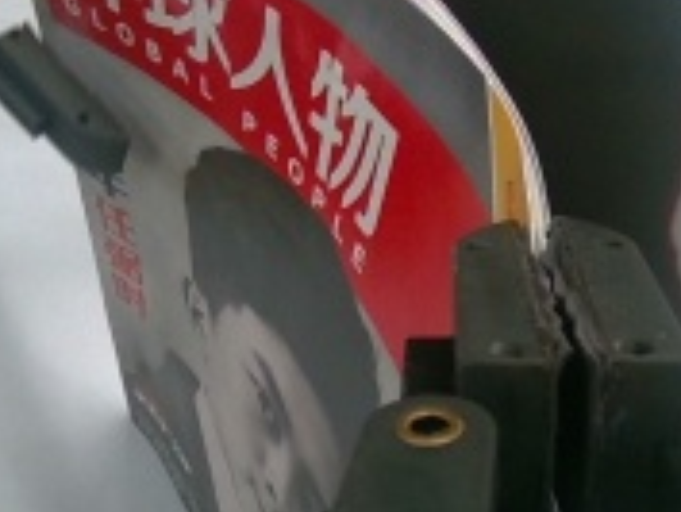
Prompt: How far away does the cover seen at [228, 167] sit from the point where this was shot?
Response: Around 194 millimeters

Prompt: Next: depth of the point at [252, 471] minus depth of the point at [132, 75].
Response: Around 54 millimeters

Prompt: depth check: the point at [252, 102] beyond the point at [613, 298]? Return a boolean.
Response: True

Prompt: Work out how far the point at [51, 483] is from the camera's viewpoint.
Response: Around 378 millimeters

Prompt: Estimate the distance from the camera to the point at [221, 167].
Response: Around 196 millimeters

